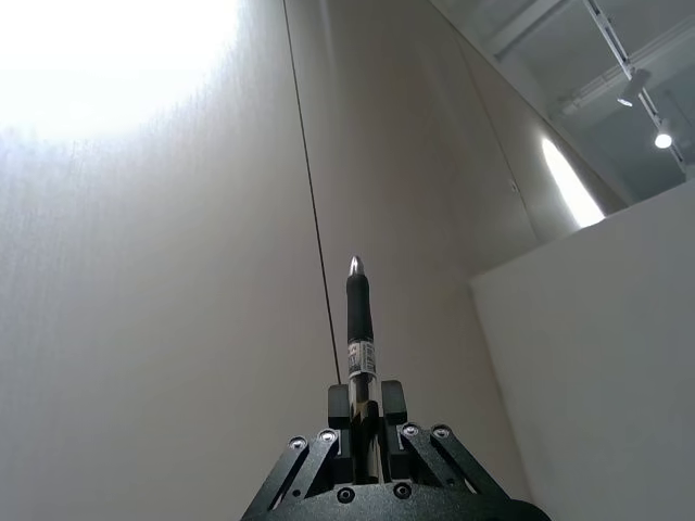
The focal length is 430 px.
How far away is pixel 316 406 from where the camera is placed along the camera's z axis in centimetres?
50.8

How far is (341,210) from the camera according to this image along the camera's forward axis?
711 mm

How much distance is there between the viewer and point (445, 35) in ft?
5.488

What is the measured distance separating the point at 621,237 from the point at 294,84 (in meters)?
0.618

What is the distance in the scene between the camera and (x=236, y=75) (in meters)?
0.684

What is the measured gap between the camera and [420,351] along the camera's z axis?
2.251 feet

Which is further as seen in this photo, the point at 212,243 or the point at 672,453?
the point at 672,453

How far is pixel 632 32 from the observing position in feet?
9.615

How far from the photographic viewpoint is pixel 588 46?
3.021 metres

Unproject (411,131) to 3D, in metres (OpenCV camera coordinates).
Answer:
(0.152, -0.302, 1.052)

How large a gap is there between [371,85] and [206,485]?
904 millimetres

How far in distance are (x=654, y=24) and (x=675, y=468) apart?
3.366m

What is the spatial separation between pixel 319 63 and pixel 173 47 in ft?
1.165

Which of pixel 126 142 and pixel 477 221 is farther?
pixel 477 221

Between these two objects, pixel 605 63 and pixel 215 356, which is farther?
pixel 605 63

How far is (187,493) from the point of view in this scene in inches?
14.63

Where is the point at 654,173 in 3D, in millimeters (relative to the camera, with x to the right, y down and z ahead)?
(2549, -680, 3538)
